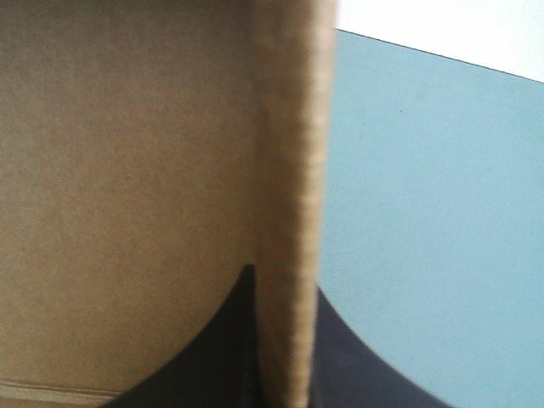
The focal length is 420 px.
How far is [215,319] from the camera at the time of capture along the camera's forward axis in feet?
0.290

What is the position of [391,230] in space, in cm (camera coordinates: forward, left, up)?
(47.2, -13.5, -5.2)

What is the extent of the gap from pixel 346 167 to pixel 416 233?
10.9 centimetres

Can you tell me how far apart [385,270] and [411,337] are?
0.069 meters

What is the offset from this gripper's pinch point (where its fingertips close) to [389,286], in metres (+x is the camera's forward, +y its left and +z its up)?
(0.326, -0.125, -0.076)

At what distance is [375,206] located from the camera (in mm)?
483

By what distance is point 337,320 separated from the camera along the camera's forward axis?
89mm

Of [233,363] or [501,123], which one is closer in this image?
[233,363]

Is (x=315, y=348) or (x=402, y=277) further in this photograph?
(x=402, y=277)

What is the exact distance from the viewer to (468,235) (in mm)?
474

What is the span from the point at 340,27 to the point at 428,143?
0.662 feet

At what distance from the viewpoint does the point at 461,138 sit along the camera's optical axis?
523 millimetres

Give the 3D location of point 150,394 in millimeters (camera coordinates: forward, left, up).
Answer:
(61, 17, -30)

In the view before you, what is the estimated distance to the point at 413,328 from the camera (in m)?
0.433

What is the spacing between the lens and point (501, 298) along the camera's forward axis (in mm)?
448

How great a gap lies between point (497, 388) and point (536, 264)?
14.1cm

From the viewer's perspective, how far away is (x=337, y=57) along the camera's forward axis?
56.3 cm

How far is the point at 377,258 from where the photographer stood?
0.459m

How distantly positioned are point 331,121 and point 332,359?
0.468 meters

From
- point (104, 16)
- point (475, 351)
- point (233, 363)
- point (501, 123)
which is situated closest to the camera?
point (233, 363)

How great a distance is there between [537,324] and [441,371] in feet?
0.383

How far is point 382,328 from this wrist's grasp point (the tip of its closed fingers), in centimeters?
34.8

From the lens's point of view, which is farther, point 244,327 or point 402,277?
point 402,277

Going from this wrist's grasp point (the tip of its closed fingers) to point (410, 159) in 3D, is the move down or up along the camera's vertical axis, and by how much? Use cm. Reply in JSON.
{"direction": "up", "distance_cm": 6.2}

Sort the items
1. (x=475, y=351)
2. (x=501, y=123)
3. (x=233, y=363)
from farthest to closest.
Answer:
1. (x=501, y=123)
2. (x=475, y=351)
3. (x=233, y=363)

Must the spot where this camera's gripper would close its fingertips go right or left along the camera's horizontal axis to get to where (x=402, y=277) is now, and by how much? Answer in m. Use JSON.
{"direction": "right", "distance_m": 0.140}

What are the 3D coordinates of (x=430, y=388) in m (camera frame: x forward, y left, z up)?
(0.412, -0.155, -0.198)
